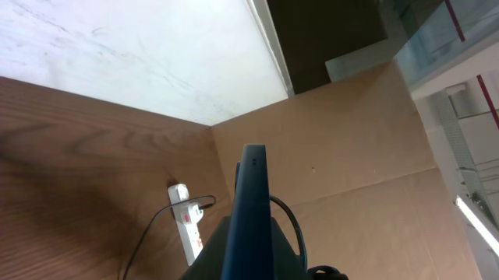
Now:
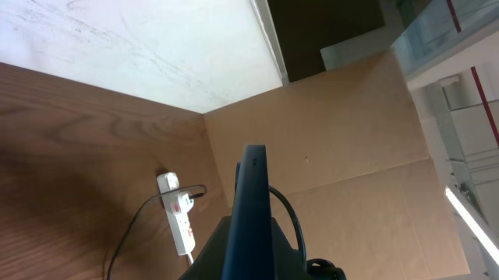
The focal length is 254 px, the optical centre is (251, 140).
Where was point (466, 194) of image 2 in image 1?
[479, 203]
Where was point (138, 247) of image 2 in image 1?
[150, 257]
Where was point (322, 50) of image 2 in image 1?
[327, 63]
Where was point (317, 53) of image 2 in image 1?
[322, 65]
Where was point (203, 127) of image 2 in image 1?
[211, 139]
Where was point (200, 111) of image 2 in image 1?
[208, 124]
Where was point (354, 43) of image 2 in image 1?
[357, 56]
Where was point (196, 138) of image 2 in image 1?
[204, 149]
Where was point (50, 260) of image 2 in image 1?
[70, 268]
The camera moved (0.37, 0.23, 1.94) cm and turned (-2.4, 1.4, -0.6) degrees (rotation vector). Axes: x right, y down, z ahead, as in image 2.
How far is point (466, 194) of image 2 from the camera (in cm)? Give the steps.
Match in image 1: (479, 203)
Lens distortion: small
With the camera's turn undone = (479, 203) rotated by (2.4, -1.4, 0.6) degrees = (465, 193)
Parallax in x = 465 - 466 = -1 px, too small to triangulate
Depth by eye ≈ 263.2 cm
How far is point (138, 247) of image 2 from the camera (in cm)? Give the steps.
Match in image 1: (150, 257)
Lens distortion: small
With the camera's turn undone = (150, 257) rotated by (2.4, -1.4, 0.6) degrees = (143, 244)
Parallax in x = 143 - 138 = 5 px, too small to triangulate
Depth by eye ≈ 50.6 cm
